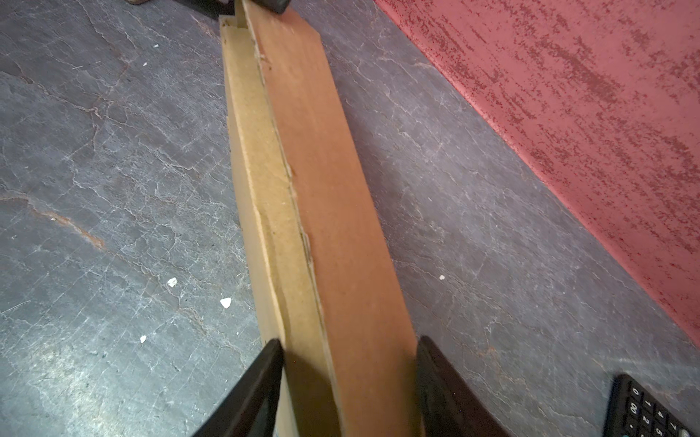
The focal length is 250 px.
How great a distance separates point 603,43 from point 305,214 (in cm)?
45.9

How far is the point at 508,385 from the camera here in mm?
282

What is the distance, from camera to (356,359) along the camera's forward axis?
74 millimetres

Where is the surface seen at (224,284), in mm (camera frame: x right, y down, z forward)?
(-113, 64, 229)

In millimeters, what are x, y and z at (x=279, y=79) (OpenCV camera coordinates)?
(-28, -52, 102)

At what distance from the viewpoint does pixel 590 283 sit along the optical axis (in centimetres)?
38.0

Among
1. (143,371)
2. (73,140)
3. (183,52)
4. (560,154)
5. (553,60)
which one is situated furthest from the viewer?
(560,154)

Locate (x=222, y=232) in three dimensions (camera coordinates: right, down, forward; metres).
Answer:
(-0.122, 0.019, 0.243)

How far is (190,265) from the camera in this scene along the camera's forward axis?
226 mm

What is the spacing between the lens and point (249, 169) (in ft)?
0.32

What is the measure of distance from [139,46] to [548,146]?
1.983 feet

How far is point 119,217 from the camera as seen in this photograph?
221 millimetres

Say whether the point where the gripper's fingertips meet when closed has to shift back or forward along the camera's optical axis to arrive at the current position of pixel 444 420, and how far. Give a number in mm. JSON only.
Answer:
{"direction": "back", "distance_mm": 32}

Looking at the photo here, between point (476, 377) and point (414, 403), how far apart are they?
25.6 centimetres

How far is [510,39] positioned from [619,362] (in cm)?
46.5

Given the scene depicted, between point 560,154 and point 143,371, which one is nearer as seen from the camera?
point 143,371

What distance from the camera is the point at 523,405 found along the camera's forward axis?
0.28 meters

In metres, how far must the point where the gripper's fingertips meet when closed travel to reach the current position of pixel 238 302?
0.17

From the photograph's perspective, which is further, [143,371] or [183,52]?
[183,52]

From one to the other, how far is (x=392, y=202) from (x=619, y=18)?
338mm

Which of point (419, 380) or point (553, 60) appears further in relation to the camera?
point (553, 60)

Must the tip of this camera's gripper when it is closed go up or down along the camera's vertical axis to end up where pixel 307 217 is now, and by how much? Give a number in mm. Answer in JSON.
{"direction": "up", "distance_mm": 49}

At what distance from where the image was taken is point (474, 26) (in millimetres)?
396

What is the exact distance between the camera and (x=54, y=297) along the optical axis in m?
0.19

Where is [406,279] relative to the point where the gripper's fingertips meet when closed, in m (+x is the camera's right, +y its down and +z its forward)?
(0.072, 0.023, 0.194)

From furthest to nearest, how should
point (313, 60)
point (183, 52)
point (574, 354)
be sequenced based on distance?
point (574, 354)
point (183, 52)
point (313, 60)

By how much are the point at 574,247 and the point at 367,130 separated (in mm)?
377
